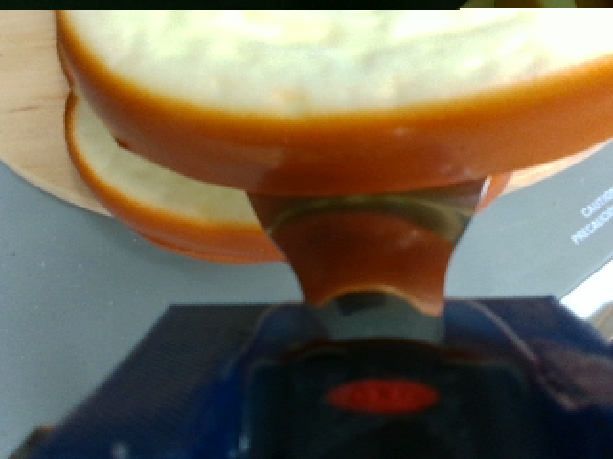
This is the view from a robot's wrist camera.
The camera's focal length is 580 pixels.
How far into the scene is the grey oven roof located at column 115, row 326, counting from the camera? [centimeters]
Around 16.1 centimeters.
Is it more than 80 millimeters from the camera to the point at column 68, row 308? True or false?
True.
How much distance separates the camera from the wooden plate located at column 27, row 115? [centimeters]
Around 15.8 centimeters.
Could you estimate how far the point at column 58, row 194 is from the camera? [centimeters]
Around 15.6 centimeters.
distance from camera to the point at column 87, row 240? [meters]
Around 0.166 meters.
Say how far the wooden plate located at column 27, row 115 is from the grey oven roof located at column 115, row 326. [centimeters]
Around 6.1 centimeters.
